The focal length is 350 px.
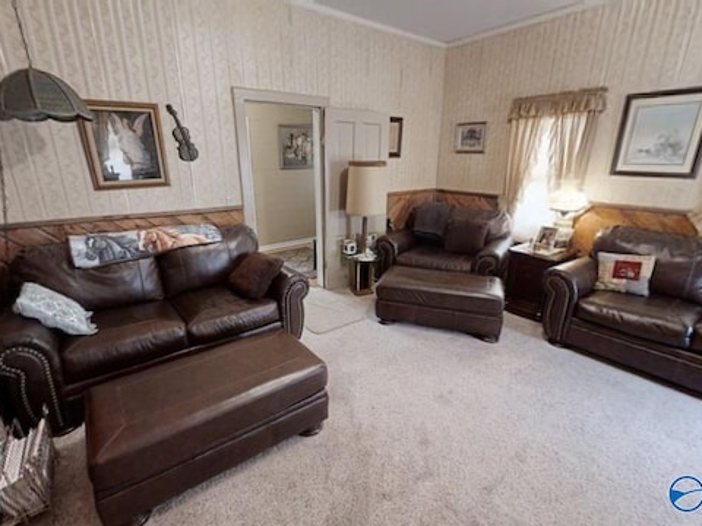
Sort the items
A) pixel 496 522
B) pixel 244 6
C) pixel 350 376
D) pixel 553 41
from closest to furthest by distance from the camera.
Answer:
1. pixel 496 522
2. pixel 350 376
3. pixel 244 6
4. pixel 553 41

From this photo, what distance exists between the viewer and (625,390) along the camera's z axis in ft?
7.93

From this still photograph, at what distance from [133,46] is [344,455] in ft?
10.5

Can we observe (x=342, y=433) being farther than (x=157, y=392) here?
Yes

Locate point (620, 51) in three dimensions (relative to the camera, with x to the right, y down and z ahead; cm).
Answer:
(240, -189, 317)

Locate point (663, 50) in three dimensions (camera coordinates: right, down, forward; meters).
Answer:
(2.59, -1.77, 2.96)

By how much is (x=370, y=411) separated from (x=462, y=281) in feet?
4.99

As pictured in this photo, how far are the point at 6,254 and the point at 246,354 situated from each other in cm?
201

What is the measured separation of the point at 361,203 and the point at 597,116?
7.78ft

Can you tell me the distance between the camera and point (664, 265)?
278 cm

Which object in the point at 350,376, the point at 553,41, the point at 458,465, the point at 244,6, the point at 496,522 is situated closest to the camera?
the point at 496,522

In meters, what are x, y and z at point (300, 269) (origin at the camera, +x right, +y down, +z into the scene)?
(-0.70, 0.09, 4.77)

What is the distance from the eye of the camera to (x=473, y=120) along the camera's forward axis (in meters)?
4.40

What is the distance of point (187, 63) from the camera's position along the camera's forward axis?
111 inches

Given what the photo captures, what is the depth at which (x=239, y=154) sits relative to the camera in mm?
3212

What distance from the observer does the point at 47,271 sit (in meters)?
2.29

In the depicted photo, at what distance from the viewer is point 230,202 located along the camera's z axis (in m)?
3.29

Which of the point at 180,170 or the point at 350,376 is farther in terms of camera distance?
the point at 180,170

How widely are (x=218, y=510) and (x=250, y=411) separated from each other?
437 mm

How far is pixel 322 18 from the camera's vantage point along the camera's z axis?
3.45 m

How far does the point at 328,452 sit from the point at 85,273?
2.06 meters

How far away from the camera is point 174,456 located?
1.47 meters
